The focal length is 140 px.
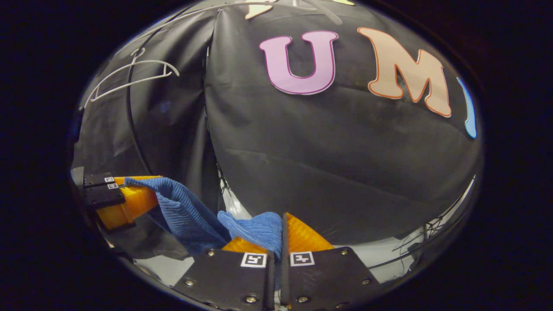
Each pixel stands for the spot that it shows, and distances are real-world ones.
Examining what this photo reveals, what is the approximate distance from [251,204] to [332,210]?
499 millimetres

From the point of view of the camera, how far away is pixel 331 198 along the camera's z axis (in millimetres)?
528

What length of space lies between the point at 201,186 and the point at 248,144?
41.4 cm

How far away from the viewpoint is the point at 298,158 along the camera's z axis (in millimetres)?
524

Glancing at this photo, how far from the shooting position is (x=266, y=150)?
576mm

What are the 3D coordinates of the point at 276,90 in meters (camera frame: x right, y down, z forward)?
(-0.005, -0.286, 0.445)

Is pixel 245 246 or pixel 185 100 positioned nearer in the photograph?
pixel 245 246

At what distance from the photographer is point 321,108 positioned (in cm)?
40.0

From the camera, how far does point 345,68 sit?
0.287m

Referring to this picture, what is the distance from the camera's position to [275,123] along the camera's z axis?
0.506m

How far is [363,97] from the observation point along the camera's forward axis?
30.9 cm

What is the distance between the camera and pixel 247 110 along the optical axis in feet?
1.752

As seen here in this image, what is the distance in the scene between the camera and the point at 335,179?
0.484 m

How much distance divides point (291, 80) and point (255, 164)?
17.10 inches

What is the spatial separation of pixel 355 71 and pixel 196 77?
697 millimetres

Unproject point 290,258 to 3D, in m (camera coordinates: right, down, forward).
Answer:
(0.008, 0.067, 0.062)

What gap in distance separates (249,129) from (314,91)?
1.044 feet

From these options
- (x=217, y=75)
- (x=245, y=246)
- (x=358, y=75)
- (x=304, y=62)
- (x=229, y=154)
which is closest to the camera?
(x=245, y=246)

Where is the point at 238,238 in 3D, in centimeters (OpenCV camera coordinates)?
(-3.0, 6.9, 8.7)

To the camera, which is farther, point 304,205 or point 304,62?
point 304,205

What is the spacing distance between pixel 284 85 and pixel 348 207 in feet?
1.998

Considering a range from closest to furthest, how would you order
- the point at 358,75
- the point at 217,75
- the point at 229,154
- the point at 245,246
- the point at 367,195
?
the point at 245,246 → the point at 358,75 → the point at 367,195 → the point at 217,75 → the point at 229,154

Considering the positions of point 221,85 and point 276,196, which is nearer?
point 221,85
